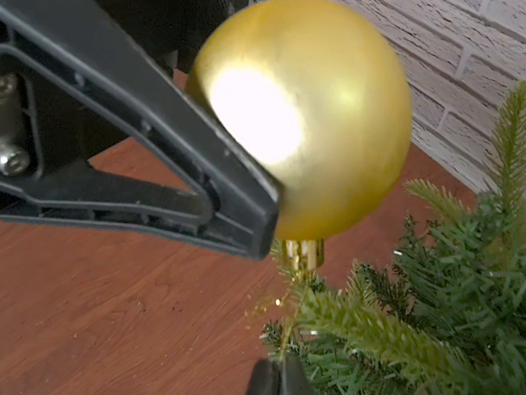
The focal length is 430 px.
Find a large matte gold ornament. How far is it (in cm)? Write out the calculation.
Pixel: (312, 115)
Edge pixels: (254, 4), (368, 214)
Apparent size = √((368 − 254)² + (214 − 4)²) = 239 px
Physical size ≈ 5.4 cm
Distance from the camera = focal length × physical size / apparent size = 430 × 5.4 / 239 = 9.7 cm
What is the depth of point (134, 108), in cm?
9.0
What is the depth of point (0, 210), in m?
0.12
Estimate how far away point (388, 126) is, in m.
0.10
